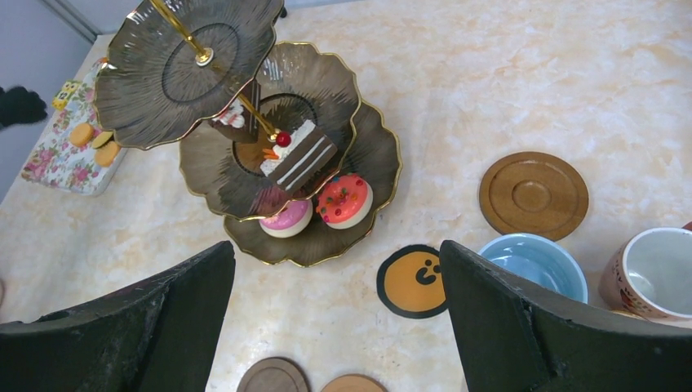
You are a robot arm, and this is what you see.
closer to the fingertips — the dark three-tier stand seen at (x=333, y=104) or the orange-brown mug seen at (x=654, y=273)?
dark three-tier stand

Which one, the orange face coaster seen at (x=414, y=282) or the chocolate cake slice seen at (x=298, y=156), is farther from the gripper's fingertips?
orange face coaster

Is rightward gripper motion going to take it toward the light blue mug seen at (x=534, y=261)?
yes

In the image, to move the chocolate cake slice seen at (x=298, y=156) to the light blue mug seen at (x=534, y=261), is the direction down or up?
down

